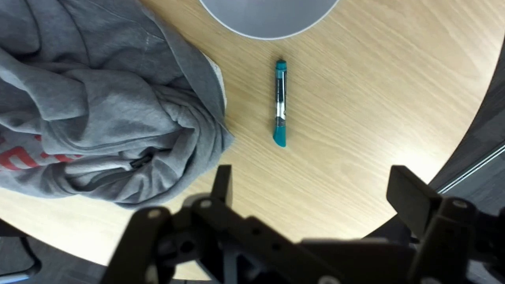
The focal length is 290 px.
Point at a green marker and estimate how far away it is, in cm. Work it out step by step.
Pixel: (280, 103)
Edge pixels: (279, 146), (280, 59)
Size in the image = √((280 − 279)² + (146 − 59)²) = 87 px
Real size ≈ 13.2 cm
Distance = focal length × real size / size in the image = 290 × 13.2 / 87 = 44.0 cm
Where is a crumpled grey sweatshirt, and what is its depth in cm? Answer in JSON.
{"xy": [111, 106], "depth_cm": 34.4}
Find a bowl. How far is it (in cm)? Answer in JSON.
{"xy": [270, 17], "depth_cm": 33.5}
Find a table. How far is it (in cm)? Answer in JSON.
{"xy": [355, 118], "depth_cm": 44.3}
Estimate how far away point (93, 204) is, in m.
0.55
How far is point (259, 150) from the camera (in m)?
0.48
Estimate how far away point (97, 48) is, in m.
0.38
